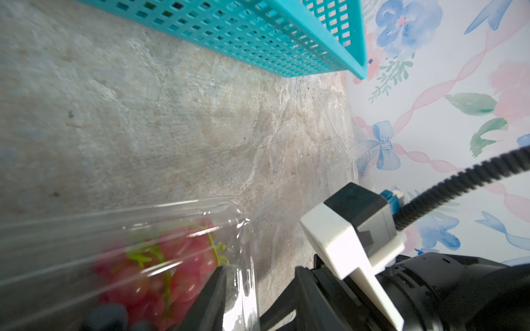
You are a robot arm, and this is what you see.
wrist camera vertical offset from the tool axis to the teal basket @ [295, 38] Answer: 0.108 metres up
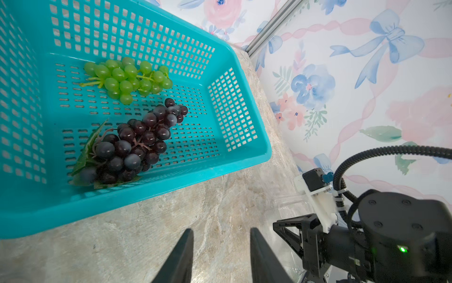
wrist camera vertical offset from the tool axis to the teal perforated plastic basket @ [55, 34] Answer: 0.116 metres up
